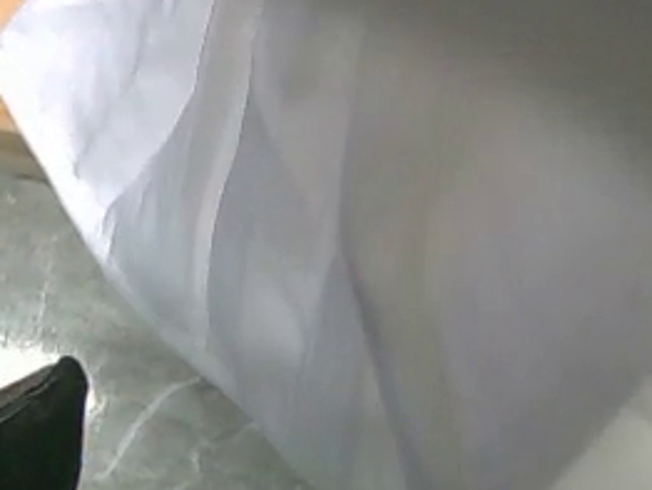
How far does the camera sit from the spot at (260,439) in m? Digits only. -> 0.397
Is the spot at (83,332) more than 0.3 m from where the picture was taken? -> yes
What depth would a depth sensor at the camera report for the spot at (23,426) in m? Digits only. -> 0.128
